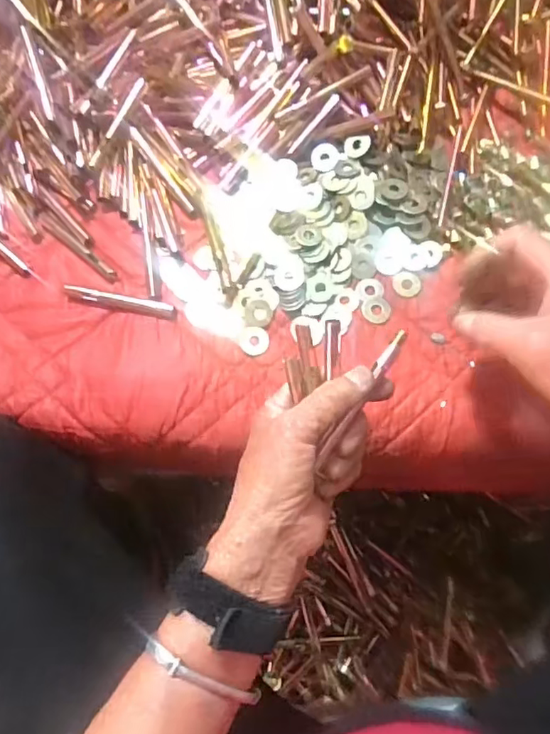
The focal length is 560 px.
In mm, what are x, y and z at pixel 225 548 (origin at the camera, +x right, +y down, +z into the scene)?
(-27, 97, 302)

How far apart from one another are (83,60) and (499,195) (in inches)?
14.85

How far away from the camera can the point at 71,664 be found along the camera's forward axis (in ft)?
1.273

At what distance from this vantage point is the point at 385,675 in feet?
2.039

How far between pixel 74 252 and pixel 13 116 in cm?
13.4

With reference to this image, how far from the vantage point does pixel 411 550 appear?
662 millimetres

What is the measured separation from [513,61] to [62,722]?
629 mm

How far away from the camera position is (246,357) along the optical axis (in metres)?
0.429

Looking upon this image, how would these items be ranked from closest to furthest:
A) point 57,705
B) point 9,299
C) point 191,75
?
1. point 57,705
2. point 9,299
3. point 191,75

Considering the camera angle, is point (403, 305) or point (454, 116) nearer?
point (403, 305)

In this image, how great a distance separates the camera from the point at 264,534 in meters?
0.303

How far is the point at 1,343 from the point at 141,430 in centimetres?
13.3

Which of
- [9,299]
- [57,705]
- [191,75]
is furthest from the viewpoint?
[191,75]

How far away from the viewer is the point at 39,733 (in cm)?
36.5

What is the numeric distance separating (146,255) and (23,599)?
0.867ft

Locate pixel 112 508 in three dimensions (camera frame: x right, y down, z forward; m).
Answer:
(-0.125, 0.109, 0.434)

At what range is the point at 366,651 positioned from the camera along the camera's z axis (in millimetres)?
637

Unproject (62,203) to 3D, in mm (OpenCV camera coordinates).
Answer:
(-181, -139, 478)

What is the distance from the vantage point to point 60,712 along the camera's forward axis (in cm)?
37.4

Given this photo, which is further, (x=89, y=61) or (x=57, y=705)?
(x=89, y=61)

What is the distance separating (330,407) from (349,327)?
126mm

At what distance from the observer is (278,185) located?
0.473m

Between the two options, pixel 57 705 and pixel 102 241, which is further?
pixel 102 241
